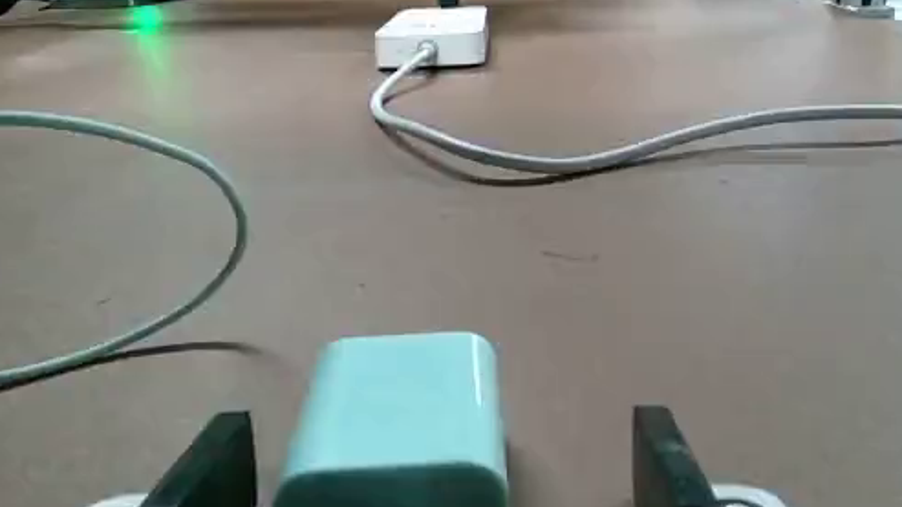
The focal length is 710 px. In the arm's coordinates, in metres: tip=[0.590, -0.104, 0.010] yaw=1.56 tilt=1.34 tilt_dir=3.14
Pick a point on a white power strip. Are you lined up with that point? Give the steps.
White power strip: pixel (458, 30)
Going straight down, the gripper lands at: (448, 417)
Error right in the picture ≈ -0.012 m
Error up in the picture ≈ 0.433 m
Picture right, in the arm's axes = (cos(yaw), sin(yaw)) = (cos(1.56), sin(1.56)) = (0.011, 1.000)
Picture up, in the arm's axes = (-sin(yaw), cos(yaw)) = (-1.000, 0.011)
Move = error right × picture right + error up × picture up = -0.012 × (0.011, 1.000) + 0.433 × (-1.000, 0.011) = (-0.433, -0.007) m
Goal = tip + move = (0.590, -0.104) + (-0.433, -0.007) = (0.157, -0.111) m
Distance to move = √((-0.433)² + (-0.007)²) = 0.433 m
Lined up (within 0.02 m)? 0.433 ≥ 0.02, so no
